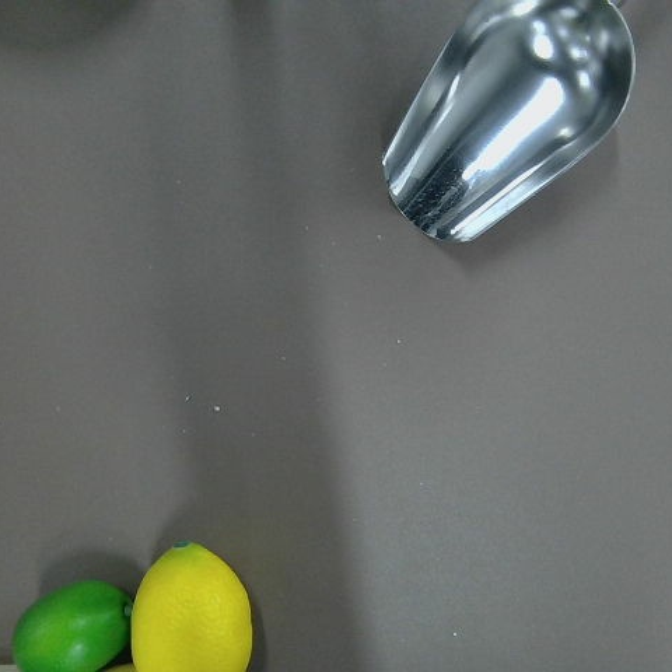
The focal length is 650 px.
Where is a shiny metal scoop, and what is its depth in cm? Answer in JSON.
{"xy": [525, 87], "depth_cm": 34.9}
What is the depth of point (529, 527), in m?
0.386
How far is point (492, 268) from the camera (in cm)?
38.0
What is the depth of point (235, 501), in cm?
39.6
